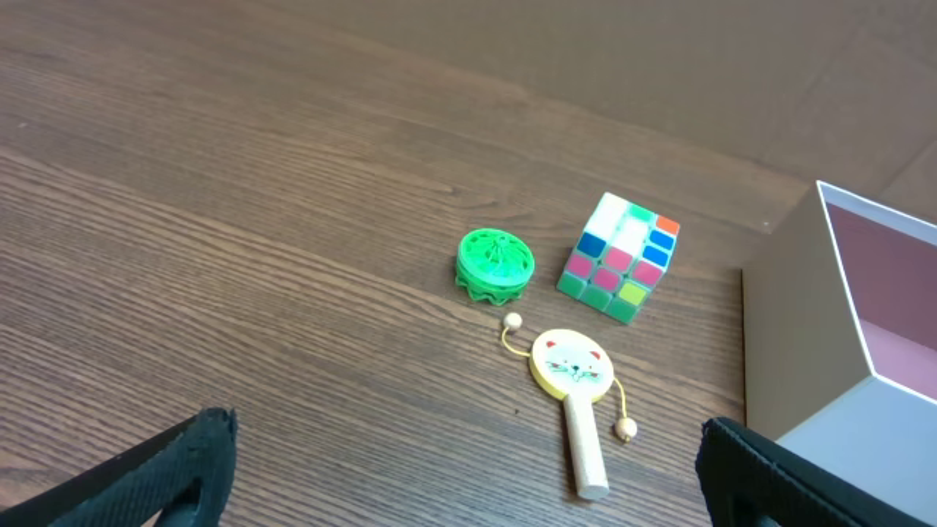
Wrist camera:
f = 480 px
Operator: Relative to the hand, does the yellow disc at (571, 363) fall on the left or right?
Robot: right
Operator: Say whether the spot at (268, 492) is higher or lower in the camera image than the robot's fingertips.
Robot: lower
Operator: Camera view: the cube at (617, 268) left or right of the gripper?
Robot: right
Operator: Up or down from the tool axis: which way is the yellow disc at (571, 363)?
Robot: down
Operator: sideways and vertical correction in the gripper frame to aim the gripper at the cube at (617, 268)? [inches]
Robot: right: 3.7 and down: 2.5
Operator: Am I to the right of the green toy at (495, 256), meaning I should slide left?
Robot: no
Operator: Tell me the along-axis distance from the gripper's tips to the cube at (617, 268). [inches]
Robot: 7.9
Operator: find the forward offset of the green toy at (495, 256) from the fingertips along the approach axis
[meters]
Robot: 0.213
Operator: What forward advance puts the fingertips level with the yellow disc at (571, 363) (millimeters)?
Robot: 155
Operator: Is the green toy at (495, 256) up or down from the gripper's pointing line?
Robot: down
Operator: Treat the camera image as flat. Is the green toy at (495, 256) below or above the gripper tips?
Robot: above
